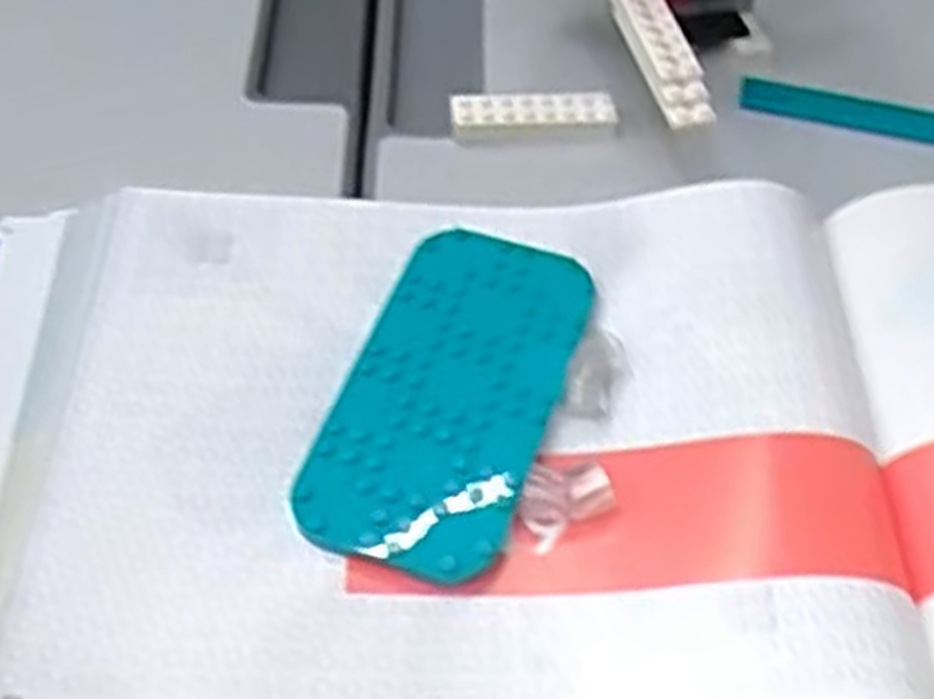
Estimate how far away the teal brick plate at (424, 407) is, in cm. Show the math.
Endpoints: (506, 239), (380, 565)
True span ~ 10.7 cm
Span in pixels = sqrt((506 - 380)**2 + (565 - 239)**2) = 350 px
Focal length ~ 1210 px
Depth = focal length * true span / span in pixels = 1210 * 10.7 / 350 = 37.0 cm
